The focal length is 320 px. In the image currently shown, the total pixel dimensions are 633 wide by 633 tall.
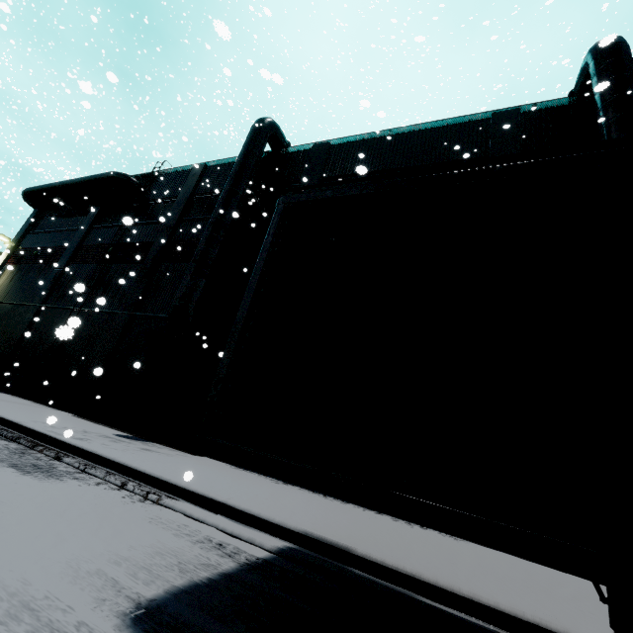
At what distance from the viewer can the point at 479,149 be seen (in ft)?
40.7

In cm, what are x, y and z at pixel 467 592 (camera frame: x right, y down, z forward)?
(176, 322, 369)

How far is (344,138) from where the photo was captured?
50.2 ft

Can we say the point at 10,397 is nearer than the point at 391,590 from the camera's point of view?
No

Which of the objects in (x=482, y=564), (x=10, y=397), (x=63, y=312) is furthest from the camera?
(x=63, y=312)

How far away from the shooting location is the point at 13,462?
539 cm

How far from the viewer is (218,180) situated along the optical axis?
709 inches

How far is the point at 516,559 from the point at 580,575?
7066mm

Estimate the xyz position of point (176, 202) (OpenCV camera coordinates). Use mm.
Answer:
(-8028, -6553, 18156)

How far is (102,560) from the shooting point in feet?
9.73

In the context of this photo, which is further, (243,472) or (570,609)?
(243,472)

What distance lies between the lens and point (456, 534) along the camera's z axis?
1731 millimetres

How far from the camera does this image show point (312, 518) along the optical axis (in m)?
5.55

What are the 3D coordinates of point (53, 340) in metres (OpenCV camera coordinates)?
(-13.99, 1.29, 16.86)

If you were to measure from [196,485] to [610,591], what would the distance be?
18.6 ft

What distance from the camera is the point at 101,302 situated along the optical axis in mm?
4621

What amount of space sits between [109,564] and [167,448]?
26.5 ft

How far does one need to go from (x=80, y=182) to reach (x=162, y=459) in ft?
72.3

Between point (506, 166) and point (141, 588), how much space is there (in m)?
4.69

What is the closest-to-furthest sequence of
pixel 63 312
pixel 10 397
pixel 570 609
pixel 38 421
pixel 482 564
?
pixel 570 609 < pixel 482 564 < pixel 38 421 < pixel 10 397 < pixel 63 312

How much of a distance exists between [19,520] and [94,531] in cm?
73

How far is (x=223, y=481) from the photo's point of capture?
22.8ft

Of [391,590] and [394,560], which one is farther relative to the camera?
[394,560]
